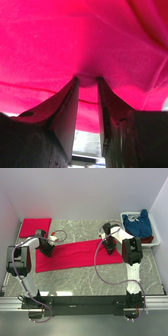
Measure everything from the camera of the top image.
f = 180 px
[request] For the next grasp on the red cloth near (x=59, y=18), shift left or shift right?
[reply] Left.
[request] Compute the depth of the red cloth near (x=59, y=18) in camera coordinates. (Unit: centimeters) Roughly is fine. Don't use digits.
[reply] Eleven centimetres.
